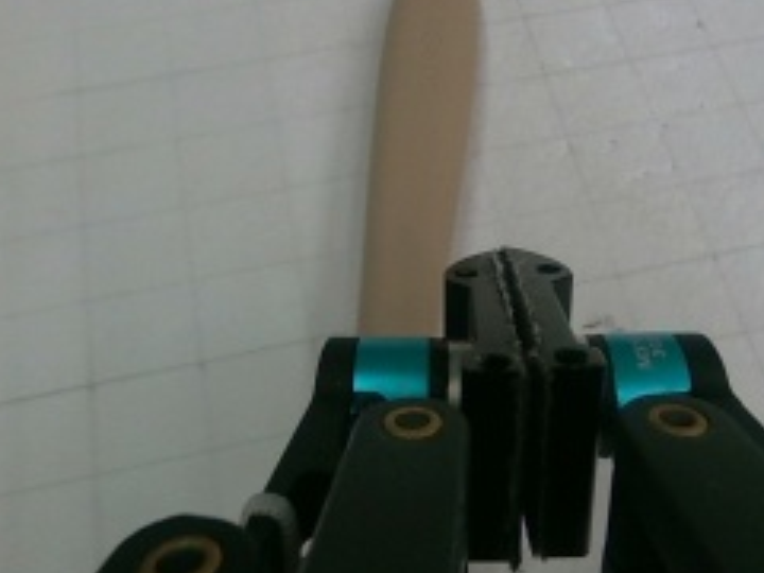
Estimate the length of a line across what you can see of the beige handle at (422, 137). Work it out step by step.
Physical size ≈ 2.1 cm
Edge pixels: (376, 132), (465, 142)
Apparent size = √((465 - 376)² + (142 - 132)²) = 90 px
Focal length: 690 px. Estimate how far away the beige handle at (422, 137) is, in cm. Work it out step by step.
Depth = focal length × physical size / apparent size = 690 × 2.1 / 90 = 16.1 cm
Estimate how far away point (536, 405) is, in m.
0.08
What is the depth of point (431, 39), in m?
0.16
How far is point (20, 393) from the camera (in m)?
0.15
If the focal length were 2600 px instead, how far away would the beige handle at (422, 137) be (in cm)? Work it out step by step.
Depth = focal length × physical size / apparent size = 2600 × 2.1 / 90 = 60.7 cm
